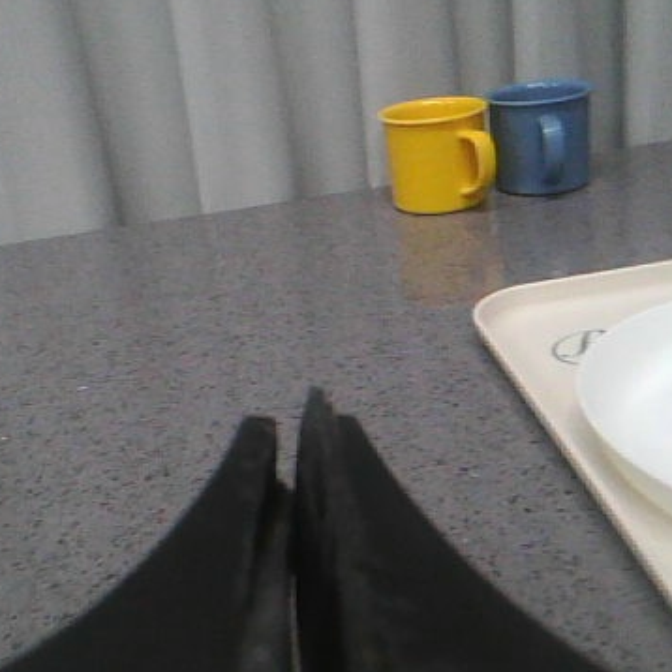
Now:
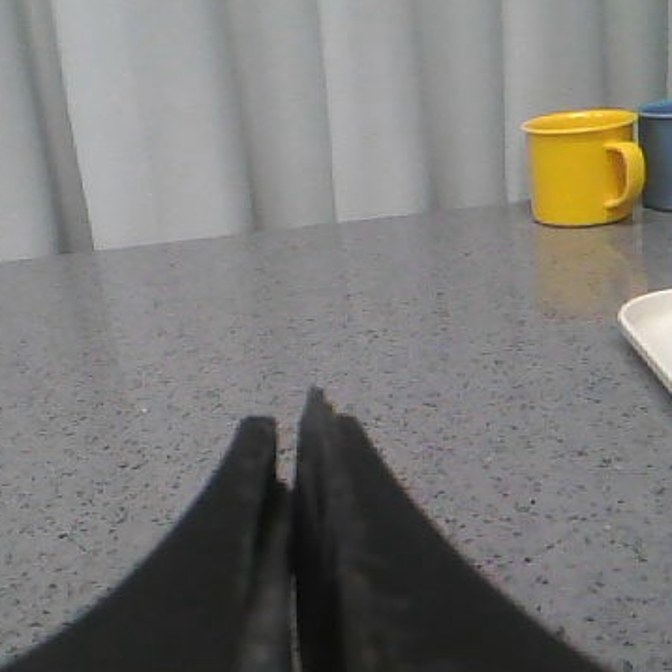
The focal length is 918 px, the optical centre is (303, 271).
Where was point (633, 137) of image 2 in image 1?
[484, 125]
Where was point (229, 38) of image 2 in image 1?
[79, 27]
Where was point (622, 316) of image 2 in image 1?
[476, 315]
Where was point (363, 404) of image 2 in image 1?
[229, 419]
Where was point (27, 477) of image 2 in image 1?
out of view
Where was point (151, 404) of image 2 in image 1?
[11, 431]
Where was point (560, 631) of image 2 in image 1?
hidden
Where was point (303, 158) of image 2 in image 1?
[163, 149]
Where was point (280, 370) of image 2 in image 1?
[146, 385]
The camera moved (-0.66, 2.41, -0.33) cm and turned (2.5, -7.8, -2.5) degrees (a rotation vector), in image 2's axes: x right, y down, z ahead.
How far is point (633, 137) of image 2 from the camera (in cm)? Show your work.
Match in image 1: (484, 125)
Lens distortion: small
Corrected for the turn = (484, 125) rotated by (-2.5, 7.8, 2.5) degrees = (622, 172)
Disparity in y = 172 − 137 = 35 px
Pixels from centre = 172 − 271 = -99 px
Depth = (focal length × move down − pixels from centre × move ahead) / disparity = (918 × 2.41 − (-99) × (-0.33)) / 35 = (2212.38 − 32.67) / 35 = 2179.71 / 35 = 62.3 cm
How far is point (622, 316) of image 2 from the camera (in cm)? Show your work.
Match in image 1: (476, 315)
Lens distortion: small
Corrected for the turn = (476, 315) rotated by (-2.5, 7.8, 2.5) degrees = (607, 368)
Disparity in y = 368 − 316 = 52 px
Pixels from centre = 368 − 271 = 97 px
Depth = (focal length × move down − pixels from centre × move ahead) / disparity = (918 × 2.41 − 97 × (-0.33)) / 52 = (2212.38 − (-32.01)) / 52 = 2244.39 / 52 = 43.2 cm
